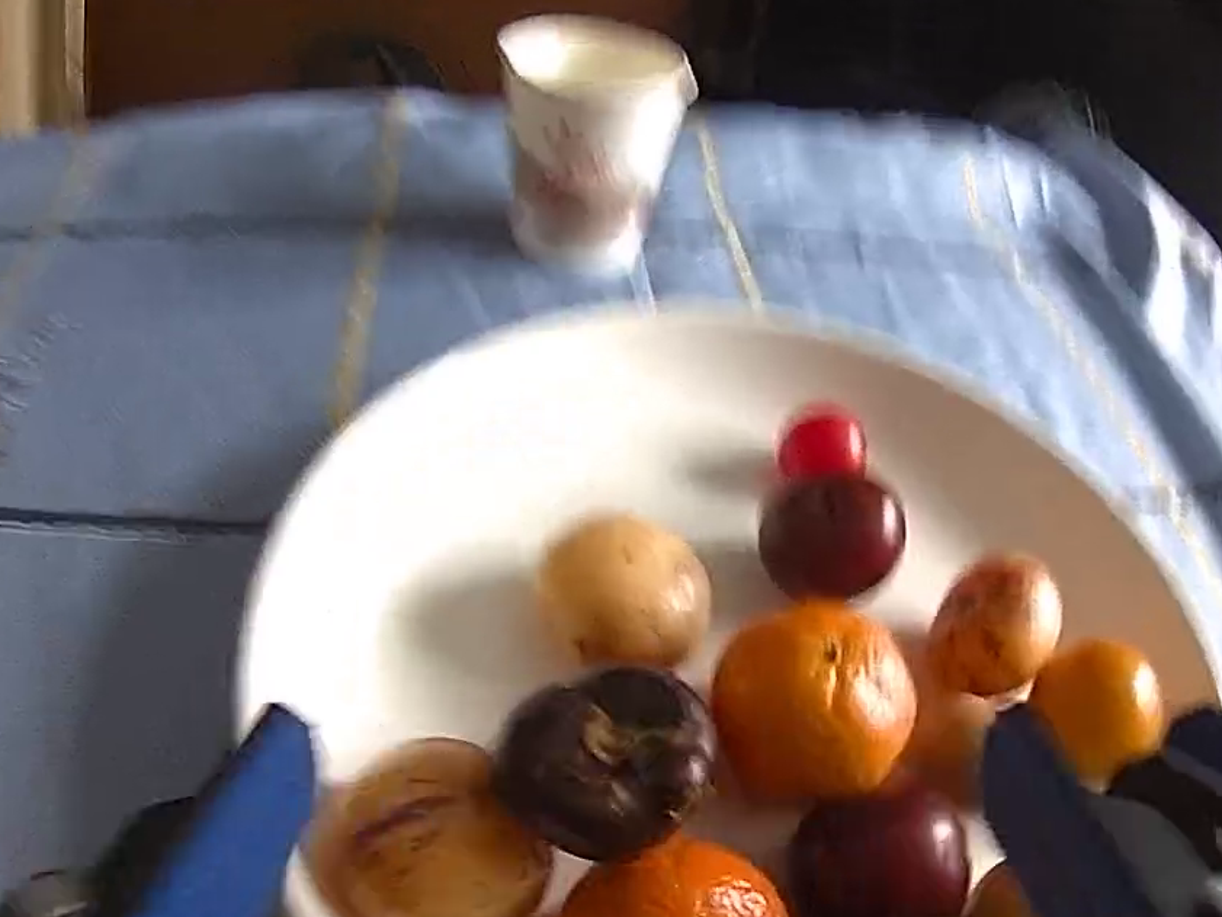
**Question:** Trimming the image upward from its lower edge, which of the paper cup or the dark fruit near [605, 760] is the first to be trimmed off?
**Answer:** the dark fruit

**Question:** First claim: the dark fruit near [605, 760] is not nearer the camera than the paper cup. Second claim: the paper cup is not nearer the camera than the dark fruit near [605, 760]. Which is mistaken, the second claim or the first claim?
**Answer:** the first claim

